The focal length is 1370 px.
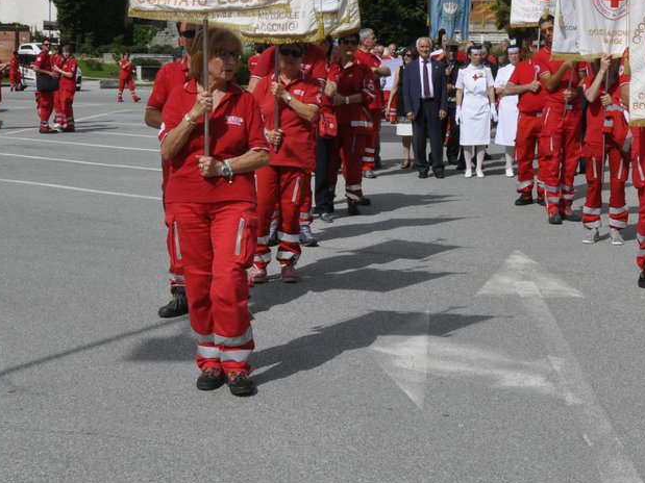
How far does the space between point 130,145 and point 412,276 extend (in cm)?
1442

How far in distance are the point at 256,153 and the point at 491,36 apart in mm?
72214

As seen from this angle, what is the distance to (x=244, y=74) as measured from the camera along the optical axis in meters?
43.3

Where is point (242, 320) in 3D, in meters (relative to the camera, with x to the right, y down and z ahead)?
(-0.39, 0.38, 6.82)

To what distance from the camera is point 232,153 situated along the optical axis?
7.24 meters

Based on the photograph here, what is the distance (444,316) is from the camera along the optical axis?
879cm

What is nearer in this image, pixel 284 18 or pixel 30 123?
pixel 284 18

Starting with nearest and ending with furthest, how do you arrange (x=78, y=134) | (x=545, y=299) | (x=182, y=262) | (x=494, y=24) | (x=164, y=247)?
(x=182, y=262)
(x=545, y=299)
(x=164, y=247)
(x=78, y=134)
(x=494, y=24)

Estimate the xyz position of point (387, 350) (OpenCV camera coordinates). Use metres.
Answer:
(0.37, 0.62, 7.83)

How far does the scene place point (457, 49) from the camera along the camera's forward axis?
75.4ft

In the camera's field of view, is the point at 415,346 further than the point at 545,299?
No

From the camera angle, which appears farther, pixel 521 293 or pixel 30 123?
pixel 30 123

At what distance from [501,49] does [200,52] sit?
189 ft

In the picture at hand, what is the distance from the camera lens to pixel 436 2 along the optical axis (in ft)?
93.7

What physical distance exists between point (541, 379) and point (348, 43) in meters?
9.32

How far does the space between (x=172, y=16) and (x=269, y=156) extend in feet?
3.39

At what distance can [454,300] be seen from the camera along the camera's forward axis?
9423 mm

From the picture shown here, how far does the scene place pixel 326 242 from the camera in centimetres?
1266

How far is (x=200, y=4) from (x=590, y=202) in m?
6.66

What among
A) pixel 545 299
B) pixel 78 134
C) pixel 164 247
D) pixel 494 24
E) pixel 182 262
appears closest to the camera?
pixel 182 262

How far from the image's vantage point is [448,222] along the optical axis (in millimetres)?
14185

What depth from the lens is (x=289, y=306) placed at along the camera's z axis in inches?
366

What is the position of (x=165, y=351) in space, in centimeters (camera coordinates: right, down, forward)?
(-87, 61, 786)
